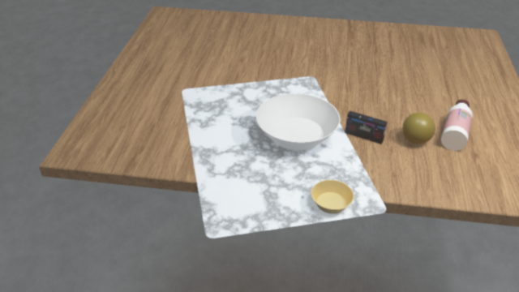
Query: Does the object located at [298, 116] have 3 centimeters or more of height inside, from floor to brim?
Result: yes
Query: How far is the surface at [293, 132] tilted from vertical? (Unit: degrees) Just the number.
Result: 90
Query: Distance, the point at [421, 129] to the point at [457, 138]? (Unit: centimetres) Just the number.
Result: 8
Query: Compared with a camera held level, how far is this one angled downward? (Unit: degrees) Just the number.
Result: 39
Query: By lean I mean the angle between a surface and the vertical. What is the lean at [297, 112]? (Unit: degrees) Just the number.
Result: 39
